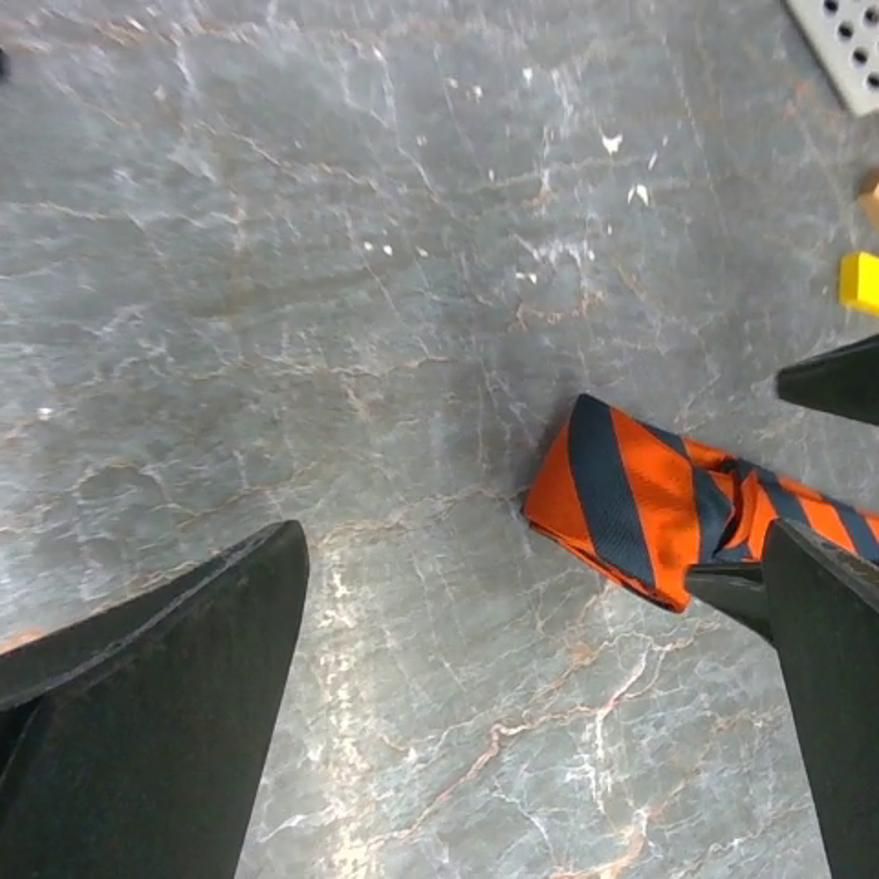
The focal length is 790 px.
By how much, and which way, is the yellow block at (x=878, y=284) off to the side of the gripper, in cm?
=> right by 17.8 cm
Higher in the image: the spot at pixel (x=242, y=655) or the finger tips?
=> the finger tips
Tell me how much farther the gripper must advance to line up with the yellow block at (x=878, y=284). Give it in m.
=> approximately 0.243 m
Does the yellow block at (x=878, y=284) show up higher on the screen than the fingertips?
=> yes
